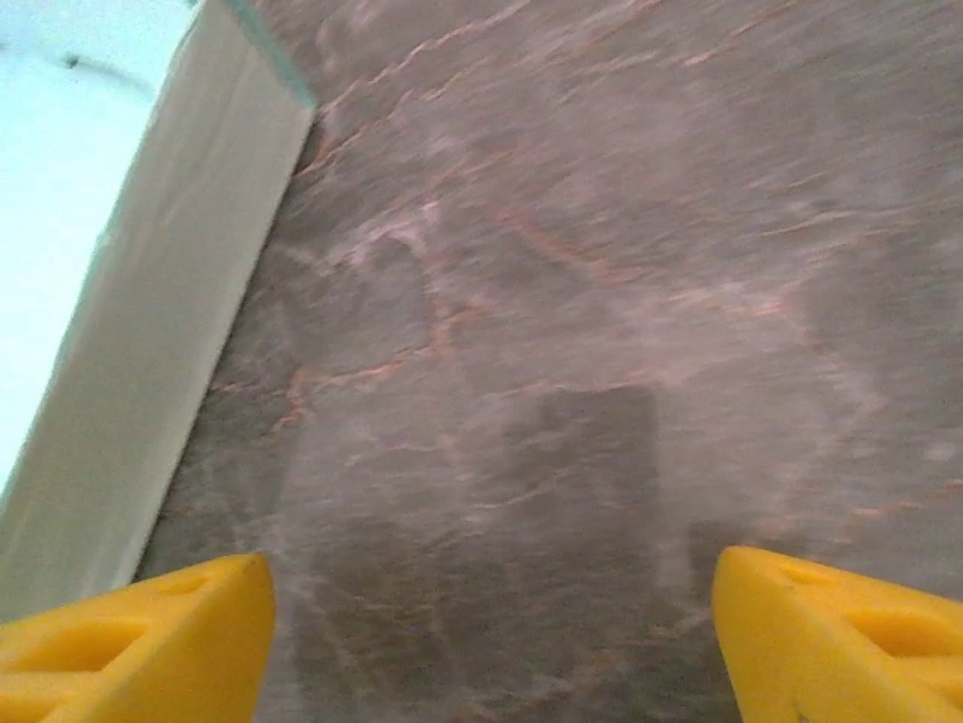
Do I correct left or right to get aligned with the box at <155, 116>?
Left.
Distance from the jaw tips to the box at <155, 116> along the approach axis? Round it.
0.03 metres.
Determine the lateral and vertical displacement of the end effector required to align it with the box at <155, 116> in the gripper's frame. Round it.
Left: 0.05 metres; up: 0.07 metres.
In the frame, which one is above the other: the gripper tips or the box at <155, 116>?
The box at <155, 116>.
